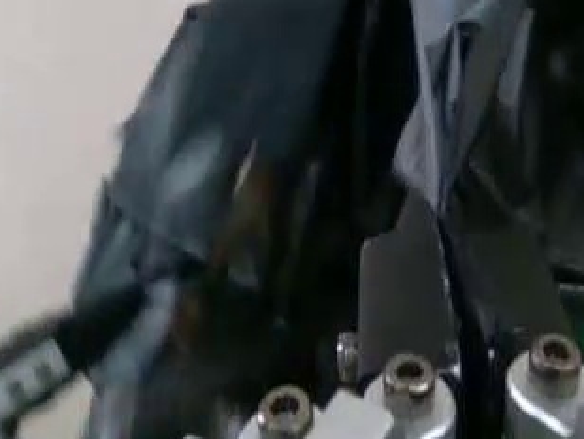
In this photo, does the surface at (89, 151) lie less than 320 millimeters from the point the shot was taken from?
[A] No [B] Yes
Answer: [A] No
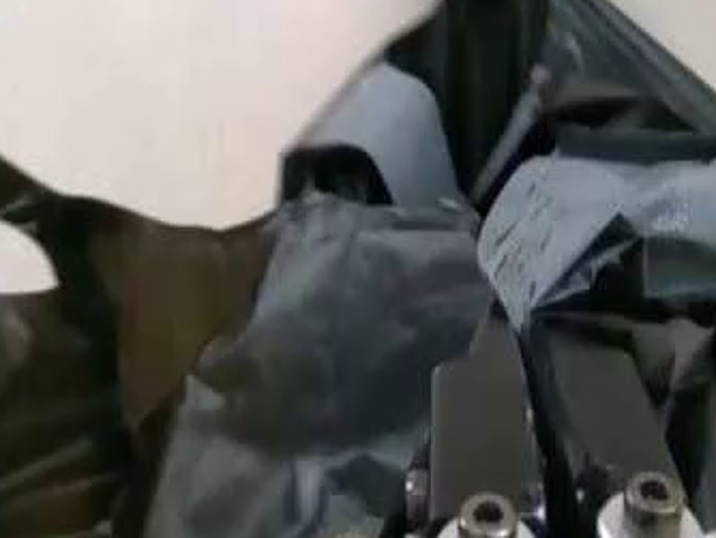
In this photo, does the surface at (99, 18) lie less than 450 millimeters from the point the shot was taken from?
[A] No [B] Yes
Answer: [A] No
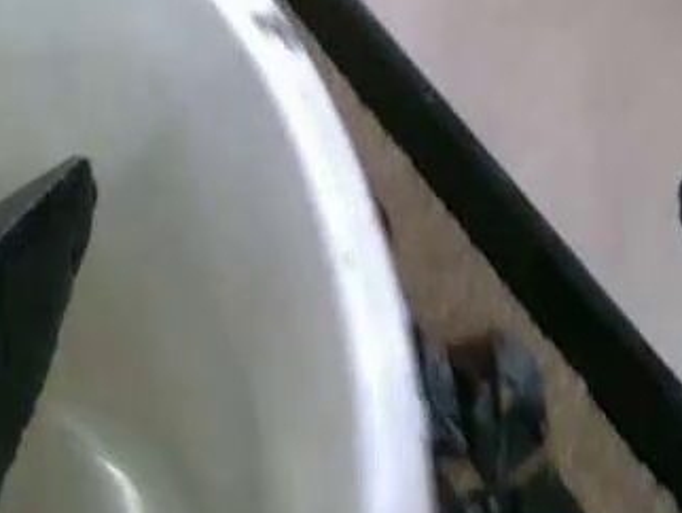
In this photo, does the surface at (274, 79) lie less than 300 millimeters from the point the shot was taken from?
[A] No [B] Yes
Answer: [B] Yes
